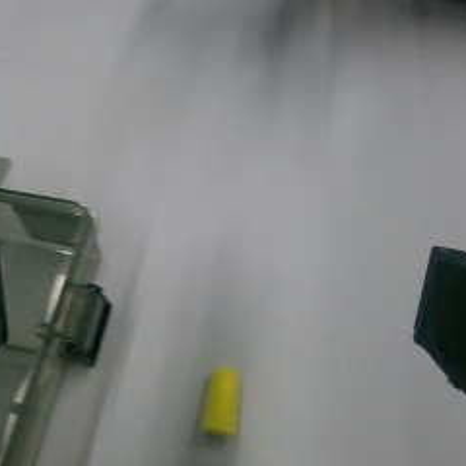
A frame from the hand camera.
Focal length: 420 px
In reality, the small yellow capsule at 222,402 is 1.3 cm wide.
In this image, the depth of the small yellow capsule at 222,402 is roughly 15.7 cm.
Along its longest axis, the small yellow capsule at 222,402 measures 2.4 cm.
